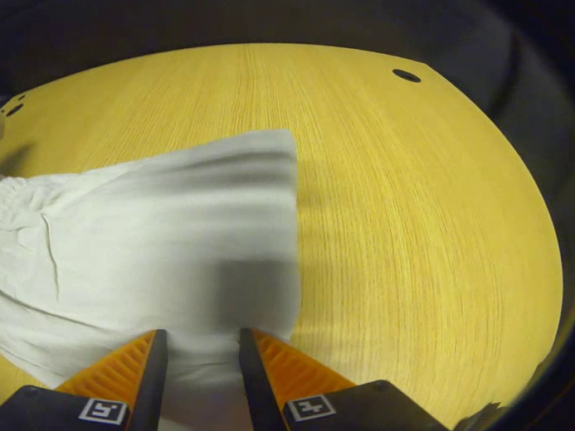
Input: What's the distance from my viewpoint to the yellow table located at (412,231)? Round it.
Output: Roughly 8 in.
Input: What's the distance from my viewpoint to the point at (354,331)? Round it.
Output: Roughly 6 in.
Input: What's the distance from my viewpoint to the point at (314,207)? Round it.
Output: Roughly 8 in.
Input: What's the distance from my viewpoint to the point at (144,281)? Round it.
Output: Roughly 6 in.
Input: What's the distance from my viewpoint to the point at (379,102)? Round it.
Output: Roughly 12 in.
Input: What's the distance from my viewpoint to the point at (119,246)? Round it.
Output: Roughly 6 in.
